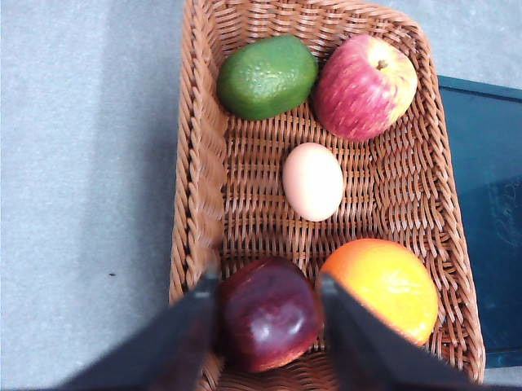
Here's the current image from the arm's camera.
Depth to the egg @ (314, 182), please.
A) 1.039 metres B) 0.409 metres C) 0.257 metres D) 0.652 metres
C
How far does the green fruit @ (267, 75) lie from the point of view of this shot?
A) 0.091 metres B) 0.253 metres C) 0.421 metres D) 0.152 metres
B
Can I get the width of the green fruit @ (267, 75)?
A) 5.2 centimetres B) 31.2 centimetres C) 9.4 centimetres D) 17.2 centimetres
A
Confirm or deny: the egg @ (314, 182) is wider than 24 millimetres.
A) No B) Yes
B
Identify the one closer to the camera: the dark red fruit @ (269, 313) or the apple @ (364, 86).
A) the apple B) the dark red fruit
B
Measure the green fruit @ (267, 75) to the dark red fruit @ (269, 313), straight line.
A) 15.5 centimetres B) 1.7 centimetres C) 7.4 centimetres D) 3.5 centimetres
A
